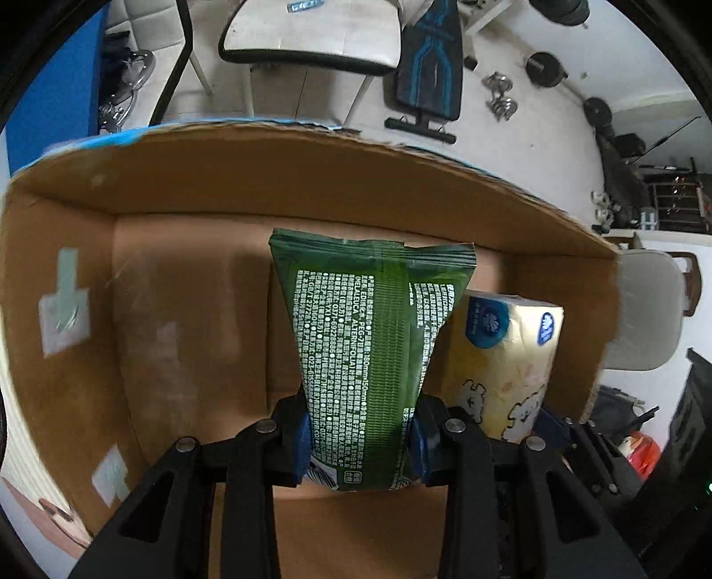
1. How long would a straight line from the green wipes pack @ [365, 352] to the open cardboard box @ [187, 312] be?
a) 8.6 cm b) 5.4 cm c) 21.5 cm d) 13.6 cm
d
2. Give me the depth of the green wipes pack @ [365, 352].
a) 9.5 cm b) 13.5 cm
a
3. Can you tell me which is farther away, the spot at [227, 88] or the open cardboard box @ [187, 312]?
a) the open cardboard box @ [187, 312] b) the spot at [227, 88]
b
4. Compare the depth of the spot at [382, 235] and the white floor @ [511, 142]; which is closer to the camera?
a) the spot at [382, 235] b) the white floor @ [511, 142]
a
